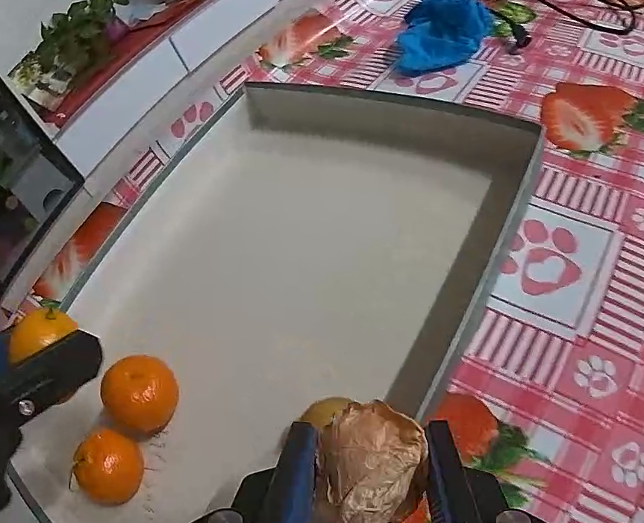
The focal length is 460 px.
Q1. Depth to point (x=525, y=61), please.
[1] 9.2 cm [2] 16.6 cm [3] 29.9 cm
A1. [3]

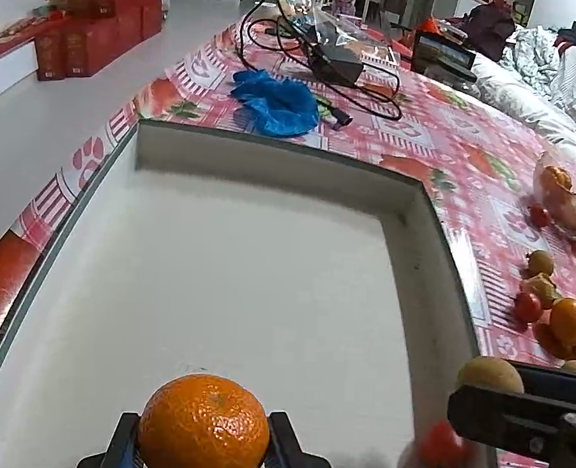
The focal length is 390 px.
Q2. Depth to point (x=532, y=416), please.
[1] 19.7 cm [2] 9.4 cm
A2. [2]

